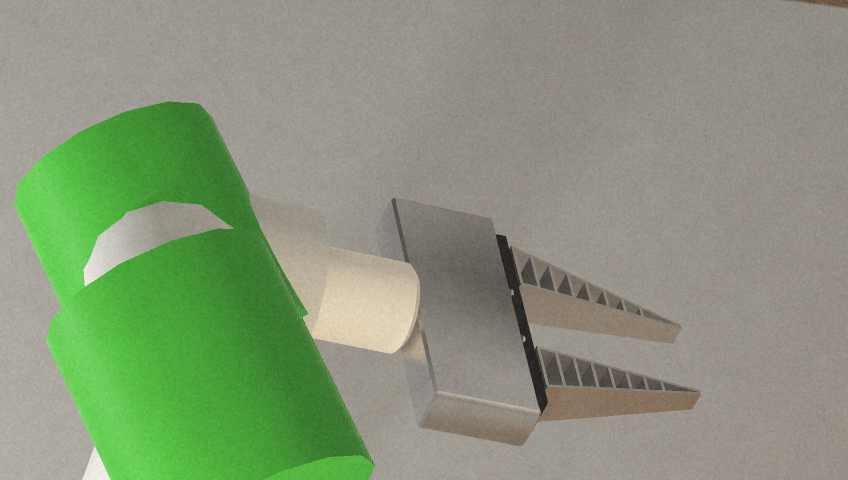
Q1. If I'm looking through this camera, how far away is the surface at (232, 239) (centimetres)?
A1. 163 cm

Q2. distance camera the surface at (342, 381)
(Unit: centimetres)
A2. 229 cm

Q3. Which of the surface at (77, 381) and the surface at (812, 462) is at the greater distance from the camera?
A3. The surface at (812, 462)

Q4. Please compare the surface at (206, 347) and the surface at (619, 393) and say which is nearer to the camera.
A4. The surface at (206, 347)

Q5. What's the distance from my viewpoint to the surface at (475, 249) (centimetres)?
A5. 191 cm

